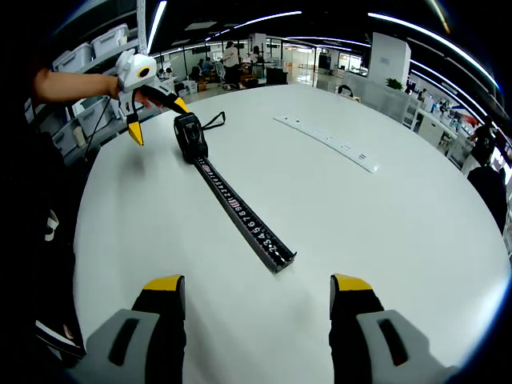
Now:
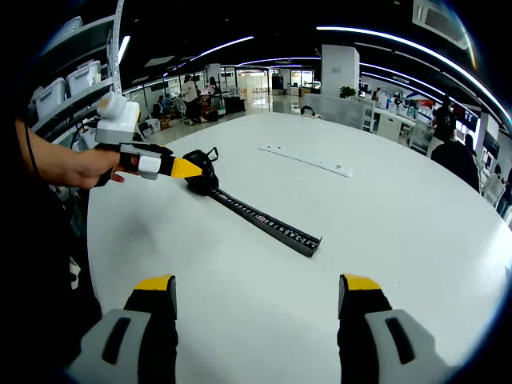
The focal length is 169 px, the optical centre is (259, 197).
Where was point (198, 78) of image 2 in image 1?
[242, 45]
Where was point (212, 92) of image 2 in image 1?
[254, 61]
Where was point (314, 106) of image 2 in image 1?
[354, 87]
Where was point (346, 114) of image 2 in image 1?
[388, 106]
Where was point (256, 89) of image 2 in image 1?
[302, 65]
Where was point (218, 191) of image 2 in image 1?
[204, 161]
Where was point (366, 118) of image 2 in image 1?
[408, 116]
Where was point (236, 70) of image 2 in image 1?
[282, 42]
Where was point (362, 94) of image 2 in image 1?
[409, 92]
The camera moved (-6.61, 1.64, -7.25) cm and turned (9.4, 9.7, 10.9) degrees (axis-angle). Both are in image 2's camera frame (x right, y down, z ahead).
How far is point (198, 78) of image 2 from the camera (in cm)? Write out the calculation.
Match in image 1: (242, 45)
Lens distortion: too large to triangulate
Estimated depth ≈ 474.7 cm
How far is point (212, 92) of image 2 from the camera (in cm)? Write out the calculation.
Match in image 1: (254, 61)
Lens distortion: too large to triangulate
Estimated depth ≈ 430.3 cm
